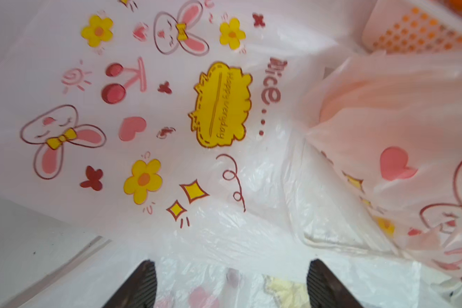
Operator: Compute the left/right, up/down and forward/back components of the move to the white perforated plastic basket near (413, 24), in the hand frame. Report lengths in cm. Return JSON. Count right and up and forward as positive.
Robot: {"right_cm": 19.9, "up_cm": 7.9, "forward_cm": 22.0}
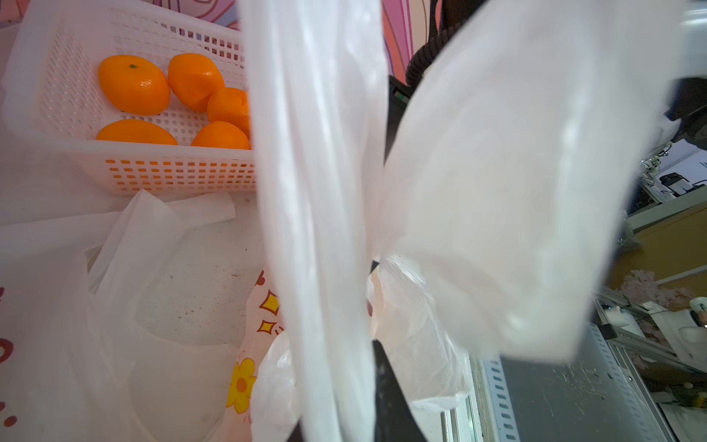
Operator: Compute the left/right, up/down and forward/back components of the move to the white basket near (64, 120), in the hand frame. Report lengths in cm. Return JSON. Positive means right and up and forward.
Robot: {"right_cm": -28.2, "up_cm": 5.8, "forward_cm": 19.2}
